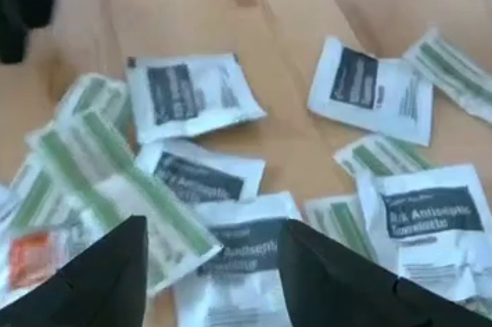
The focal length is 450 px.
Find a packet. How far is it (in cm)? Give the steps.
Position in the image: (191, 93)
Edge pixels: (132, 102), (249, 84)
Apparent span = sqrt((249 - 132)^2 + (102 - 84)^2) = 118 px
Actual span ≈ 5.6 cm
Distance = focal length * actual span / apparent span = 450 * 5.6 / 118 = 21.4 cm
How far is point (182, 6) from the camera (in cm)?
25.0
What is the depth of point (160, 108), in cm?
20.5
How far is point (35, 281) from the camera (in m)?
0.160
